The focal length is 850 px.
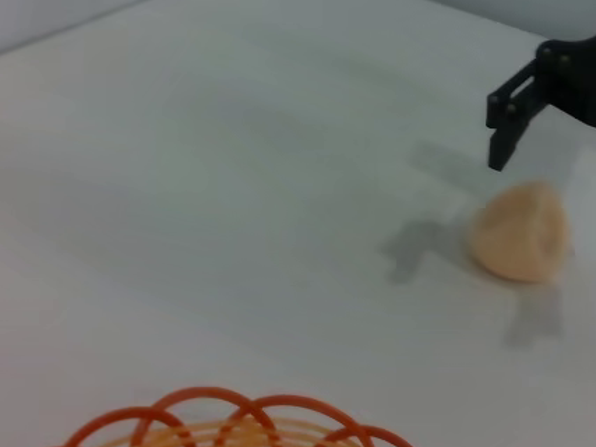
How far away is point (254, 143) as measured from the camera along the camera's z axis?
51.1 centimetres

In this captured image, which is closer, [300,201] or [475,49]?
[300,201]

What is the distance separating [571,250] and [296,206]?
162mm

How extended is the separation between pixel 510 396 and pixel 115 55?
348 mm

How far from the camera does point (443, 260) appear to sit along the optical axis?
17.66 inches

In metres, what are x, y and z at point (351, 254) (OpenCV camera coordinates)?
(0.027, 0.016, 0.434)

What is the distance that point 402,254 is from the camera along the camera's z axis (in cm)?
44.5

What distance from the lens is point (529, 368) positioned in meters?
0.390

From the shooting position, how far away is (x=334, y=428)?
32.6 cm

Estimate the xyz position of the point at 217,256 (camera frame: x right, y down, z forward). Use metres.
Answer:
(-0.039, 0.016, 0.406)

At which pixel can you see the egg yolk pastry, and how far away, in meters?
[519,231], 0.445 meters

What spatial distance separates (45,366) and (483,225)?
0.798ft

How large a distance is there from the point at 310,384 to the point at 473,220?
0.182 metres

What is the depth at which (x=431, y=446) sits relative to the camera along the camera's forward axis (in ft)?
1.100

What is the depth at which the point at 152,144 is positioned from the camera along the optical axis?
0.481 metres

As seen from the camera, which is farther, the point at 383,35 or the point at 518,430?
the point at 383,35

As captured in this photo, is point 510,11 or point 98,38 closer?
point 98,38

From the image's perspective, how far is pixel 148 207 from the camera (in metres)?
0.427
